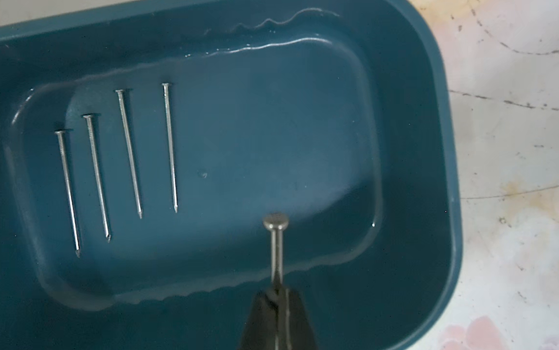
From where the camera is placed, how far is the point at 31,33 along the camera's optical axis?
11.9 centimetres

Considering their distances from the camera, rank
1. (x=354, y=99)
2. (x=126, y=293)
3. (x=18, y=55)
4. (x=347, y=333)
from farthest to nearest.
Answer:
(x=126, y=293) > (x=354, y=99) > (x=347, y=333) > (x=18, y=55)

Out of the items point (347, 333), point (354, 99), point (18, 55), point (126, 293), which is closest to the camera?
point (18, 55)

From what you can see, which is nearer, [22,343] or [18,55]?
[18,55]

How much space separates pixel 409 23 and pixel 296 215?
12.5 centimetres

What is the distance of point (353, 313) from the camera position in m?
0.184

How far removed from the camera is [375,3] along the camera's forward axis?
13.1 cm

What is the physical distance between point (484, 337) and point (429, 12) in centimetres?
20.6

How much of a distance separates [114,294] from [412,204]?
0.616 feet

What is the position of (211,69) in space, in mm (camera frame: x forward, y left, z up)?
(186, 40, 59)

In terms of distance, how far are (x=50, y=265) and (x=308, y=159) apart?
16.9 centimetres

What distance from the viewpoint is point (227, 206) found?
0.209 metres

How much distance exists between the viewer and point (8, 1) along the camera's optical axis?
0.175 meters

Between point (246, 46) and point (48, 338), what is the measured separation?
18.7 centimetres

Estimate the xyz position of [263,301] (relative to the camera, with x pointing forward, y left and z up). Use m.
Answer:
(0.093, 0.004, -0.031)

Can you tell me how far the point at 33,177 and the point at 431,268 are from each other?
22.6 centimetres

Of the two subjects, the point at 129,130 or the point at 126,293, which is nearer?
the point at 129,130

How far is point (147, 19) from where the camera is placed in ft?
0.416

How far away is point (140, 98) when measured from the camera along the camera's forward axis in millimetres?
188

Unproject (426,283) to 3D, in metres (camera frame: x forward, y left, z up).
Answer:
(0.168, -0.071, -0.048)

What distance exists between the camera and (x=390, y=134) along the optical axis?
0.627 ft

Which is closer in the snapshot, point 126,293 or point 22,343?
point 22,343

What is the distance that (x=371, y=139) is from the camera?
0.671ft
